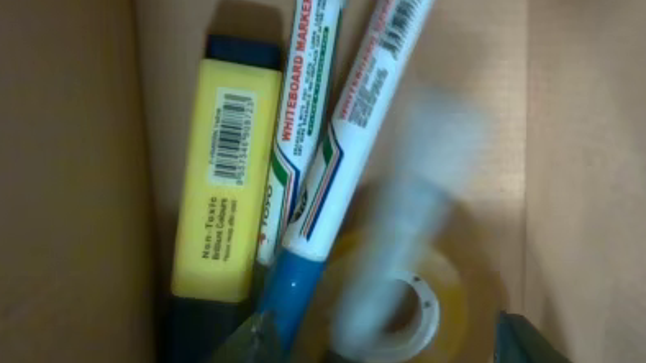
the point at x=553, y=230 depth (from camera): 16.5cm
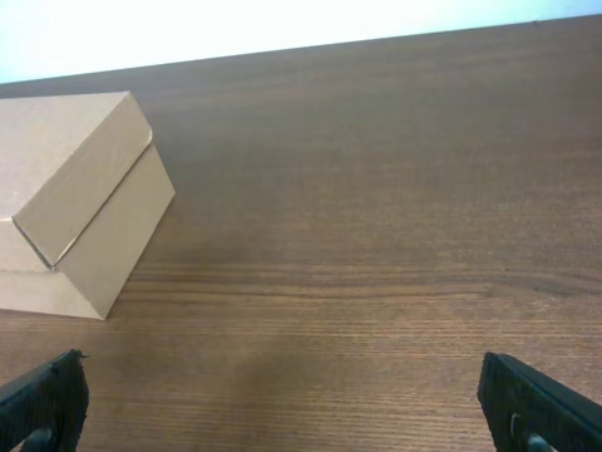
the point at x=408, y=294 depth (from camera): 26.1cm
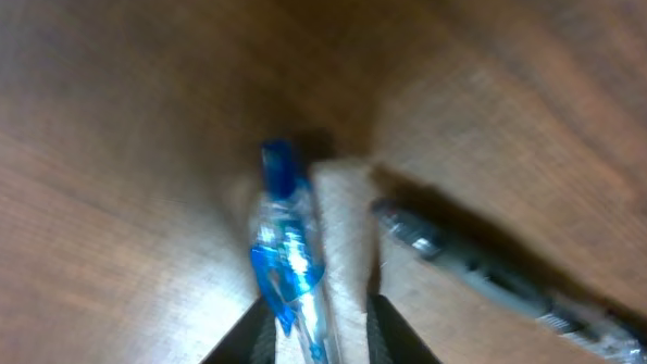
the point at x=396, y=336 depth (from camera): 6.8cm
